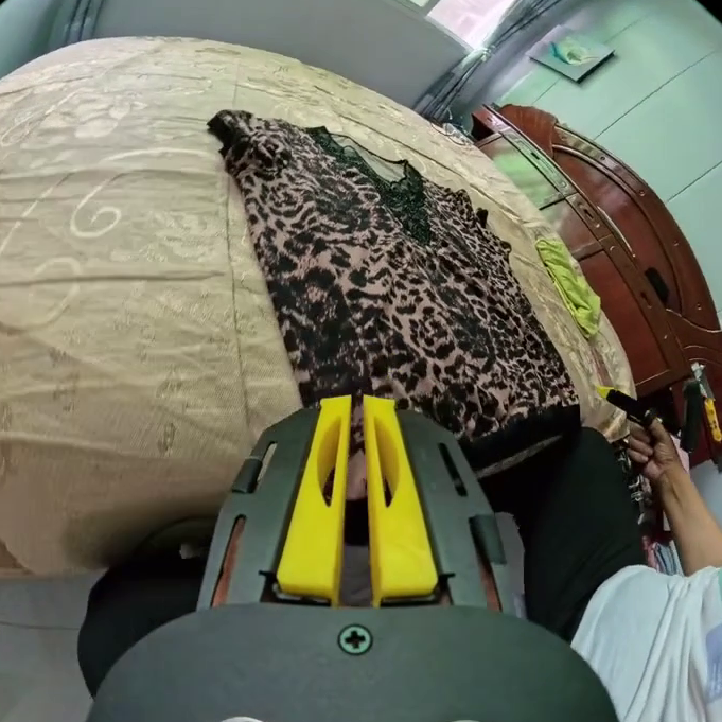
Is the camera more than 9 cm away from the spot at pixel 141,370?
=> yes
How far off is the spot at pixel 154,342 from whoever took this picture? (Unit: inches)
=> about 8.5 in
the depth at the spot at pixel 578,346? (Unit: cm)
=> about 89.8 cm
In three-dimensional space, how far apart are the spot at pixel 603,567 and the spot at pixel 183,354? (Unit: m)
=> about 0.689 m
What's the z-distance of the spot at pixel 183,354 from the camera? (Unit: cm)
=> about 22.6 cm
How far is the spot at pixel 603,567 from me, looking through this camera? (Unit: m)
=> about 0.333 m
